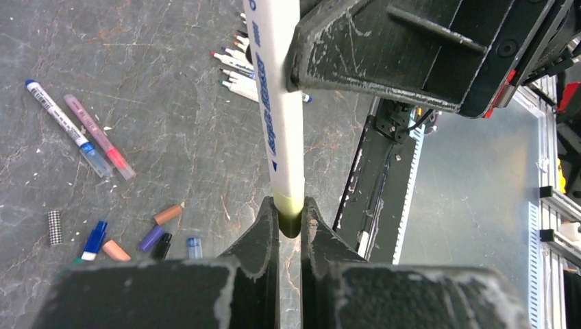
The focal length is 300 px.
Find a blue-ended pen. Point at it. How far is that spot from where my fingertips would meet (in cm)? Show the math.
Where the fingertips would meet: at (291, 202), depth ~ 14.9 cm
Blue-ended pen: at (91, 155), depth ~ 33.3 cm
Forward = object depth - fingertip depth = 33.3 - 14.9 = 18.4 cm
Right of the fingertips ~ -22.9 cm
Down from the fingertips ~ -2.9 cm
Straight-line distance = sqrt(forward**2 + right**2 + down**2) = sqrt(18.4**2 + (-22.9)**2 + (-2.9)**2) = 29.5 cm
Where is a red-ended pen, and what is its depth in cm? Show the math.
Location: (114, 155)
Opposite edges: (67, 95), (131, 177)
Size in pixels = sqrt((131 - 67)**2 + (177 - 95)**2) = 104 px
True size ~ 12.0 cm
Distance from the camera = focal length * true size / size in pixels = 300 * 12.0 / 104 = 34.6 cm
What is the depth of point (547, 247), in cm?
66.7
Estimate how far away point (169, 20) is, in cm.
42.8
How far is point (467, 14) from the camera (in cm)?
10.6
